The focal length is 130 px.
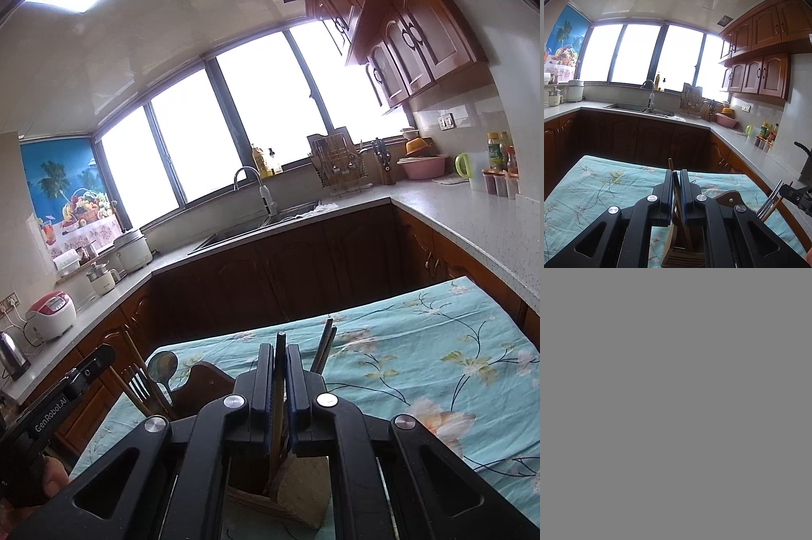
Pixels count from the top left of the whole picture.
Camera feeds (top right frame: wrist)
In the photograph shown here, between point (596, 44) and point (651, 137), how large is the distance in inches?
74.51

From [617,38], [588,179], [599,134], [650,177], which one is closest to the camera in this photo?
[588,179]

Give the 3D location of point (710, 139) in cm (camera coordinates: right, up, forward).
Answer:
(32.6, -5.8, 126.7)

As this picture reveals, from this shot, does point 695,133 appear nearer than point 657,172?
No

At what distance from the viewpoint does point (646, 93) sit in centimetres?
167.6

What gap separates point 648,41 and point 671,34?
0.377 meters

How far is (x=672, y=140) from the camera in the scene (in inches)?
48.99

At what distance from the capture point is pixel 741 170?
78.1cm

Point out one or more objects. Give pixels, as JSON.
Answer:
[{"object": "single wooden chopstick", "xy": [677, 194]}]

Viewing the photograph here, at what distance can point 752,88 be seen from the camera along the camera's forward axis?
123.8 cm

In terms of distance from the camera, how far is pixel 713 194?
374 mm

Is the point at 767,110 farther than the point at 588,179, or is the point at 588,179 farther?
the point at 767,110

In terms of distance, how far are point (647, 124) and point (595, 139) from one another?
0.603 meters

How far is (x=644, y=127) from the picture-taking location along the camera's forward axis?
117.6 centimetres

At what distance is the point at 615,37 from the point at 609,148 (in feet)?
5.734

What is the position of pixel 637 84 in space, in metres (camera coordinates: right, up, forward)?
(-0.589, 0.736, 1.754)

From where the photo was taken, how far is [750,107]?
1.502 m

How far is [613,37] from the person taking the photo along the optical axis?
4.786 ft
